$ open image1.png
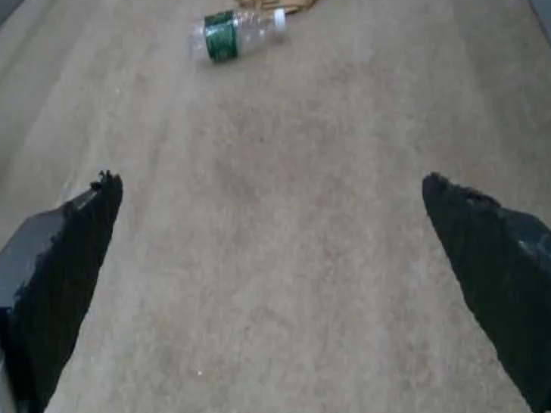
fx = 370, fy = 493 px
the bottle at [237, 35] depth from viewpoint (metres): 0.65
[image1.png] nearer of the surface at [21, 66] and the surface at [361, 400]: surface at [361, 400]
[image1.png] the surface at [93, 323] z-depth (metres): 0.45
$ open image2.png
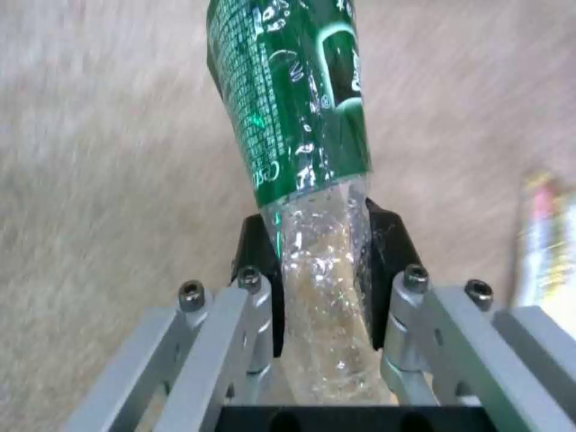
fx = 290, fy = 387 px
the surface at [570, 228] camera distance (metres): 0.34
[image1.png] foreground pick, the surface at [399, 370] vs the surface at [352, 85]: surface at [399, 370]
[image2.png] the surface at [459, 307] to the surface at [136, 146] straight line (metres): 0.24
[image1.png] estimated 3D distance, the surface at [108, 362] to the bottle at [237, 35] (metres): 0.45
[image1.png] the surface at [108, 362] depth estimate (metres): 0.42
